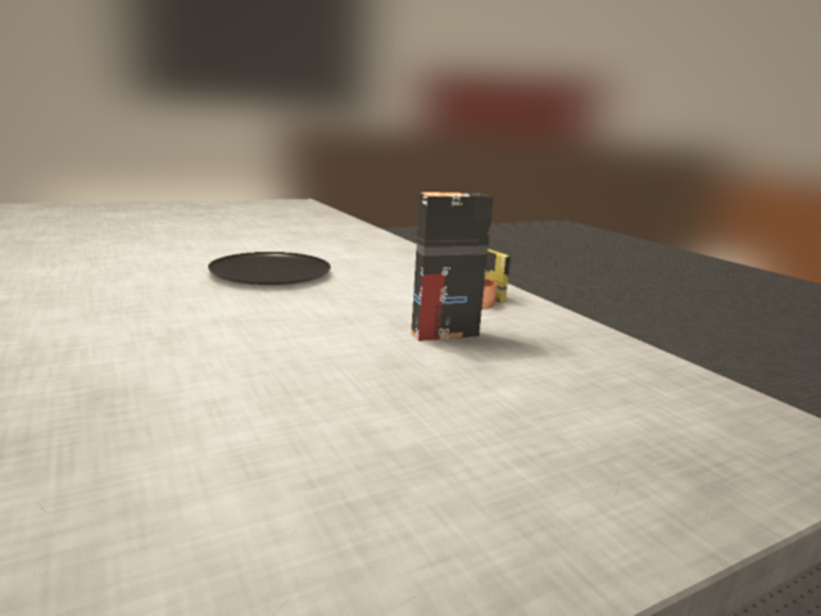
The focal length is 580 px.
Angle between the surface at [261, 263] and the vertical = 88°
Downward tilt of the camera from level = 18°
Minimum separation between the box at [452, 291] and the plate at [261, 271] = 0.173 meters
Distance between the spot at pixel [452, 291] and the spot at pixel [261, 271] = 0.283 meters
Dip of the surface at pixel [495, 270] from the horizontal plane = 90°
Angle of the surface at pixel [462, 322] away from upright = 0°
